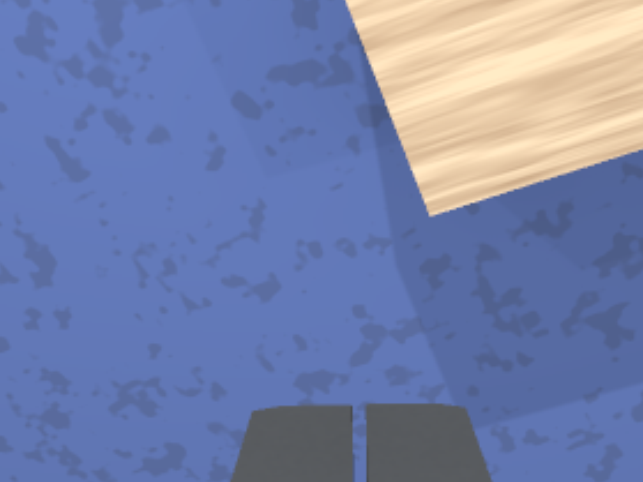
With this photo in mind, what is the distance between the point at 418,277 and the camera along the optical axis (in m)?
0.160

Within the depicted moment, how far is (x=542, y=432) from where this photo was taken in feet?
0.577

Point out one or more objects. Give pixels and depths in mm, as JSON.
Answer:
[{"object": "block", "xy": [524, 17], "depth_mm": 113}]

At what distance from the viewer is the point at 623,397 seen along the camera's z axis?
0.563 ft

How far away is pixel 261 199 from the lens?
15.4 cm

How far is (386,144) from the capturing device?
0.486 feet

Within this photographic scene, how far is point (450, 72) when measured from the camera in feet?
0.384

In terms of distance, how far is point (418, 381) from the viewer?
0.171 m

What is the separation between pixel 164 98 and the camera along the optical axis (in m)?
0.145
